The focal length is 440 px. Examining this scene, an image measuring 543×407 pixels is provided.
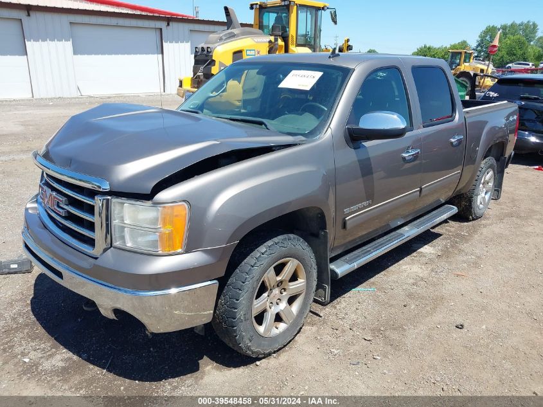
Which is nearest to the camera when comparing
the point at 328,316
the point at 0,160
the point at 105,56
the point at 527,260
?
the point at 328,316

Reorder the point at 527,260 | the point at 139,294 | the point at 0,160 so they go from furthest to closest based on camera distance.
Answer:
the point at 0,160, the point at 527,260, the point at 139,294

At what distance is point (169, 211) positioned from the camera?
232 cm

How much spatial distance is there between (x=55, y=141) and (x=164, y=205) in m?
1.21

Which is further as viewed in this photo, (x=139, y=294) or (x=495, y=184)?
(x=495, y=184)

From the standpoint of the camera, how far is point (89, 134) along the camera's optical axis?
2.87m

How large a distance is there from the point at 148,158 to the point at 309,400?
1684 mm

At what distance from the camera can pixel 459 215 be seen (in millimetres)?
5816

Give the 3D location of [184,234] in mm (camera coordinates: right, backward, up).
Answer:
(-461, -2354, -164)

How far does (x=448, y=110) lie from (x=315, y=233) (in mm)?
2360

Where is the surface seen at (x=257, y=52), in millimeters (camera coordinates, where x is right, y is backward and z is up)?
(-395, -12375, 4221)

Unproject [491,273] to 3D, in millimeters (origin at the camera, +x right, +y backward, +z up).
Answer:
(2161, -4340, -687)

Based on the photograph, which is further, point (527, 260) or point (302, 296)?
point (527, 260)

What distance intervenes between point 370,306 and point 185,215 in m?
1.99

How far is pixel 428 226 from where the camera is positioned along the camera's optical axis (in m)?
4.30

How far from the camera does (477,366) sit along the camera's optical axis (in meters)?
2.97

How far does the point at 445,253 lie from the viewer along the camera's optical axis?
481 centimetres

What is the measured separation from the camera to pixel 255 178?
2.59m

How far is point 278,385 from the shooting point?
2732mm

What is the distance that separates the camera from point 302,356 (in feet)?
9.87

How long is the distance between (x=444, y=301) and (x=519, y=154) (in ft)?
25.8

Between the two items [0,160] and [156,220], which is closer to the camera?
[156,220]

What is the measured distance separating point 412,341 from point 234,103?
7.72 ft
